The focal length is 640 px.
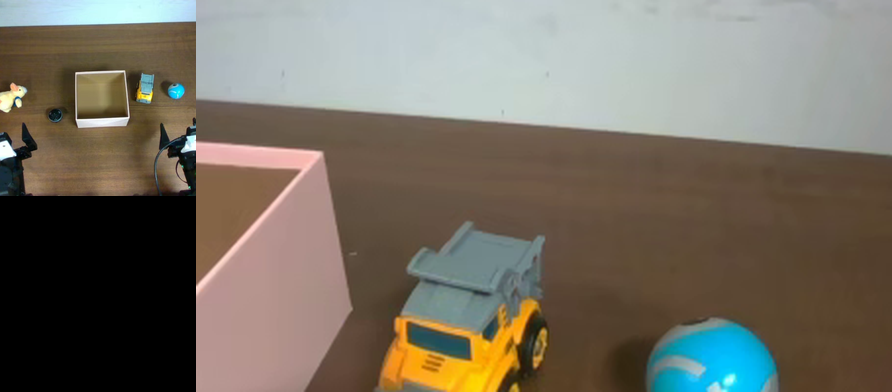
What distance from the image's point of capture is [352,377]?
1.080 ft

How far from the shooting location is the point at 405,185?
1.685 ft

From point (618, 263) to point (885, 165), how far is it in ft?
0.991

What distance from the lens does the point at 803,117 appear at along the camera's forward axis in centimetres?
59.0

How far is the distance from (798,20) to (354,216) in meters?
0.402

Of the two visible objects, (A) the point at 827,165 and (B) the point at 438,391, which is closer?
(B) the point at 438,391

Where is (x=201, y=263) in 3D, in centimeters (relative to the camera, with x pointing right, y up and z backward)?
(-20.1, -4.0, -36.8)

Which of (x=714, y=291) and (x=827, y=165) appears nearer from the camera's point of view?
(x=714, y=291)

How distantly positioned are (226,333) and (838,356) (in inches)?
12.34

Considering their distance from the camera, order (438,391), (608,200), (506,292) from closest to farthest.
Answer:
(438,391) → (506,292) → (608,200)

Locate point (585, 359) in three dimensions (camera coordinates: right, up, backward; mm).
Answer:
(23, -91, -346)

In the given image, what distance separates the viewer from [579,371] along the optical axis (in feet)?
1.111

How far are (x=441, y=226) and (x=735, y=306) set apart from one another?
211 mm

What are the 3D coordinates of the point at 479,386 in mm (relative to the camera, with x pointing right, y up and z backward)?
(-28, -84, -273)

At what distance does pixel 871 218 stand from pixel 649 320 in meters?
0.228

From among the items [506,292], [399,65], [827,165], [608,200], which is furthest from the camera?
[399,65]

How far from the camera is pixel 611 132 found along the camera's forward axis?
621 mm

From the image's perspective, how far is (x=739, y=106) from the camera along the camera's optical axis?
595mm

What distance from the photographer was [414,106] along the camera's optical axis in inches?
25.30

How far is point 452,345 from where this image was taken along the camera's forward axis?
27.5 centimetres

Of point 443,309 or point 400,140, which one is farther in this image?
point 400,140

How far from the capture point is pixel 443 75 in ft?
2.044

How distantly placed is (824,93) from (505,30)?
0.293 meters
